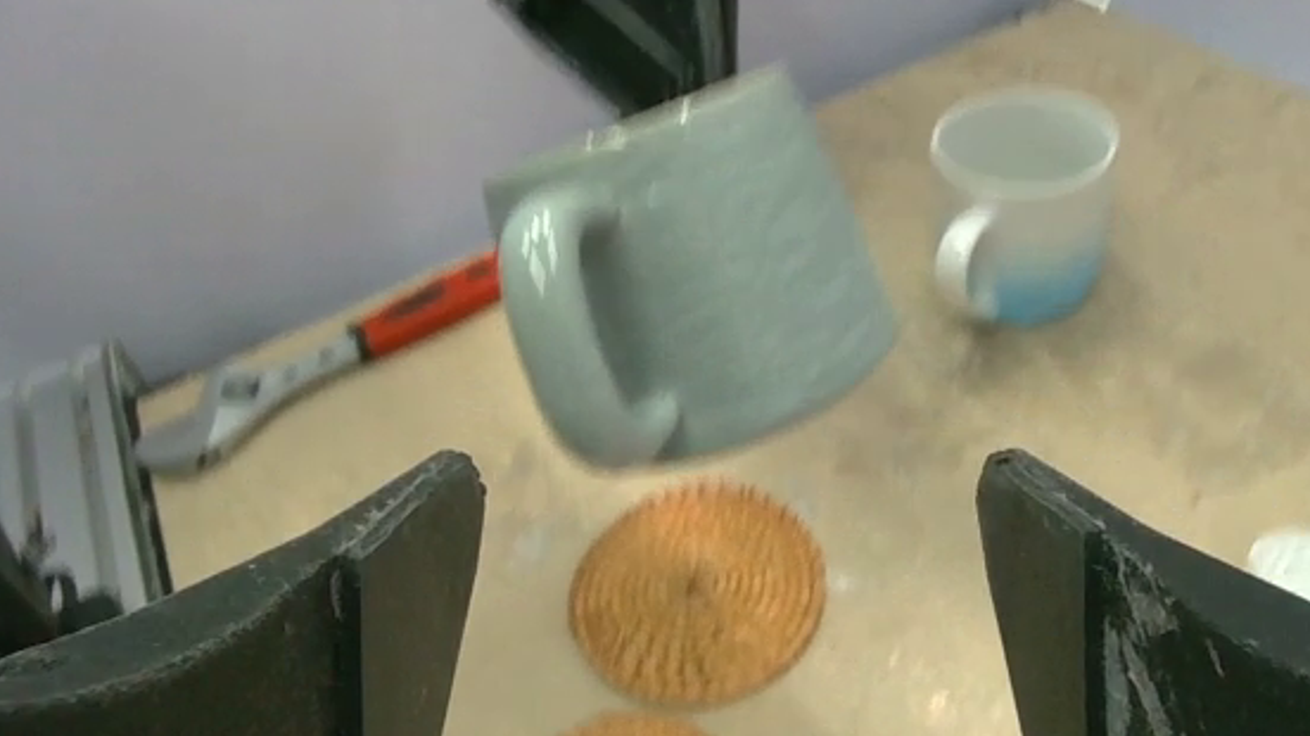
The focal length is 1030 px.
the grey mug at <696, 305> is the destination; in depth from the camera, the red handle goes closer
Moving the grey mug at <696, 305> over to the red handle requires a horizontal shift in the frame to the left.
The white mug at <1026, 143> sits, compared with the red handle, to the right in the photo.
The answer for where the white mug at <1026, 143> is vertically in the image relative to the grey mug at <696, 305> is up.
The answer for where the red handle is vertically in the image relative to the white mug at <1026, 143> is down.
